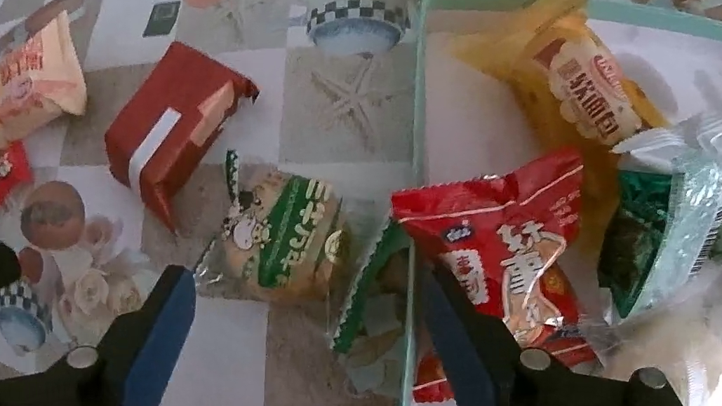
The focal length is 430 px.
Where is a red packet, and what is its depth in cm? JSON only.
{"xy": [162, 134], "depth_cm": 18.4}
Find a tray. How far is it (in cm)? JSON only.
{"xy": [470, 127], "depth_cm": 17.9}
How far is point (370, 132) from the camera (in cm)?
19.2
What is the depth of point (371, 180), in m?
0.184
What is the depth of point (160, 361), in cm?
8.5
